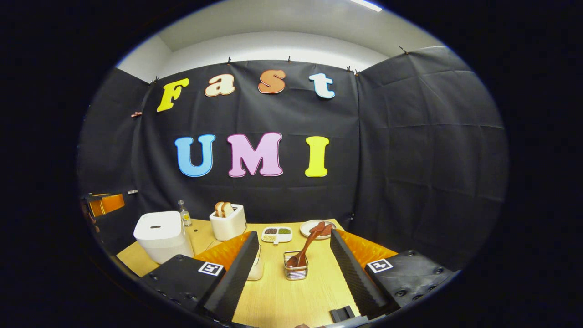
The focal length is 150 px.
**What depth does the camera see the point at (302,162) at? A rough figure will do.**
985 millimeters

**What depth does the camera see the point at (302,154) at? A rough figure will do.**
982 millimeters

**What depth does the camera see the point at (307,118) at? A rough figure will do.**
982 millimeters

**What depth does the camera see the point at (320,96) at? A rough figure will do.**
1005 millimeters

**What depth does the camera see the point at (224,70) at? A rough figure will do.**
813 millimeters

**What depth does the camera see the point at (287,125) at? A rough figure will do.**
952 millimeters

